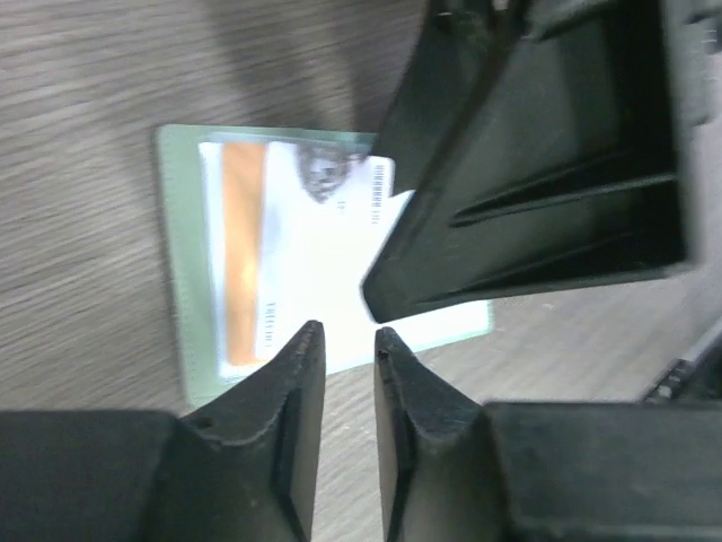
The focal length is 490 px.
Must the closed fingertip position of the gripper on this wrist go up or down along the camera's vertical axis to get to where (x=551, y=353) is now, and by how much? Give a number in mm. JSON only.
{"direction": "down", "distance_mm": 31}

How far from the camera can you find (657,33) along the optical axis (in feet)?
0.30

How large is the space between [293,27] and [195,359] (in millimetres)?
141

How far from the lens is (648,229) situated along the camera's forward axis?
0.12 metres

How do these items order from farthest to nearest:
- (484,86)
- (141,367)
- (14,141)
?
(141,367) → (14,141) → (484,86)

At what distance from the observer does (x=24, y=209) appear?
0.15 meters

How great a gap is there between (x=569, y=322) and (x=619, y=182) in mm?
218

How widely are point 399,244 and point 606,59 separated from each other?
0.198 feet

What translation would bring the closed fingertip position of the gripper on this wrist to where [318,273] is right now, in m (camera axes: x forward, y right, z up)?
(0.053, -0.013, 0.018)

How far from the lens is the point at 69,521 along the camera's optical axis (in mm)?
29

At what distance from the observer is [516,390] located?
0.28 m

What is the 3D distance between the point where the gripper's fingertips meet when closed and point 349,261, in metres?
0.07

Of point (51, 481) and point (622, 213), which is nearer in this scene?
point (51, 481)

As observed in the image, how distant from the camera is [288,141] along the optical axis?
0.654 ft

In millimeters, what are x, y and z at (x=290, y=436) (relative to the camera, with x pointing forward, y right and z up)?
(67, -10, -23)

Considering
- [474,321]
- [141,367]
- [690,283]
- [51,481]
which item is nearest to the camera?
[51,481]

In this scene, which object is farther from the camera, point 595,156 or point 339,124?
point 339,124

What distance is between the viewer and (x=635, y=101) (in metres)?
0.10

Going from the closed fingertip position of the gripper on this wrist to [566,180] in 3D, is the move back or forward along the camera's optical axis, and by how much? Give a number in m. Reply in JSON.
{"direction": "back", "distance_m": 0.036}

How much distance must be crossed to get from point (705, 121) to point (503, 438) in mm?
130

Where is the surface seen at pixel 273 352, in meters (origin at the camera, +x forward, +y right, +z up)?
(0.193, -0.035, -0.033)

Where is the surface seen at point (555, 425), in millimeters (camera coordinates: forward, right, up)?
(34, 13, -11)

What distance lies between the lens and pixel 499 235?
0.12 m

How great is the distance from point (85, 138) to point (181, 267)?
2.13 inches

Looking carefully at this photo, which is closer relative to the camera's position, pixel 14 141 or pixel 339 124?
pixel 14 141

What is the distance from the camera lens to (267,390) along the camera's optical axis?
0.09 m

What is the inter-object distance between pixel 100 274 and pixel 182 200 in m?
0.04
